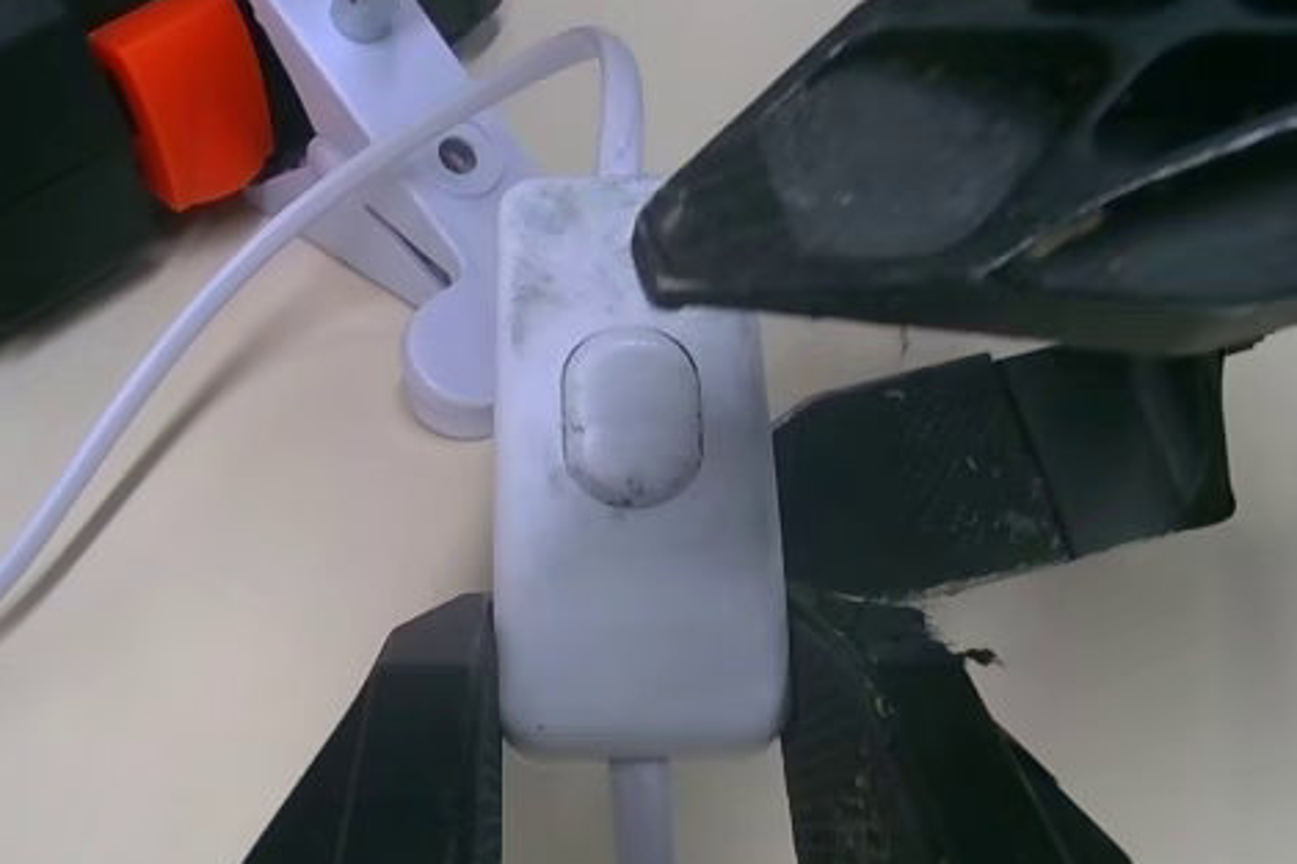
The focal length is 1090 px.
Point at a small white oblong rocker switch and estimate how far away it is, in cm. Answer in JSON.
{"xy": [627, 492], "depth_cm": 8.7}
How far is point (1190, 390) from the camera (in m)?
0.124
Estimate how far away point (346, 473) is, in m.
0.209
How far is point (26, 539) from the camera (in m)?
0.194
